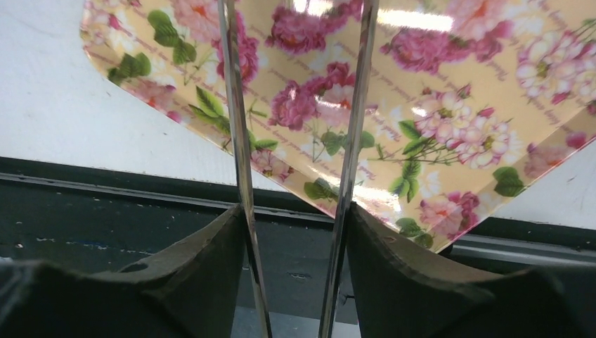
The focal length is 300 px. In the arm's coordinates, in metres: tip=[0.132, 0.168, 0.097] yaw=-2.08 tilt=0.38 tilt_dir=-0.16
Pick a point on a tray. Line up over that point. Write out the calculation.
Tray: at (481, 105)
Going straight down, the gripper lands at: (312, 140)
Error right in the image: about 0.107 m
Error up in the image: about 0.030 m
Image right, in the arm's axes = (cos(yaw), sin(yaw)) = (cos(-2.08), sin(-2.08)) = (-0.487, -0.873)
Image up, in the arm's axes = (-sin(yaw), cos(yaw)) = (0.873, -0.487)
Move = error right * image right + error up * image up = 0.107 * (-0.487, -0.873) + 0.030 * (0.873, -0.487) = (-0.026, -0.108) m
Target = tip + move = (0.132, 0.168) + (-0.026, -0.108) = (0.106, 0.060) m
Distance to move = sqrt((-0.026)^2 + (-0.108)^2) = 0.111 m
Lined up already (within 0.02 m)? 0.111 >= 0.02, so no
